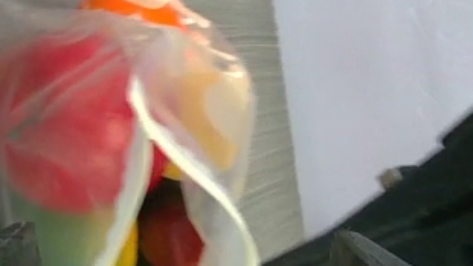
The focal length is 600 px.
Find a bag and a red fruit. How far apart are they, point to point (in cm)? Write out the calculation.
Bag: at (119, 100), depth ≈ 22.9 cm
Red fruit: at (61, 120), depth ≈ 23.6 cm
Offset in the image plane ≈ 2.5 cm
Depth offset = 23.6 − 22.9 = 0.7 cm
Distance = √(offset in the image plane² + depth offset²) = √(2.5² + 0.7²) = 2.6 cm
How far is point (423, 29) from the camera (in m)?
0.622
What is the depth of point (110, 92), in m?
0.229
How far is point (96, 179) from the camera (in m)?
0.235
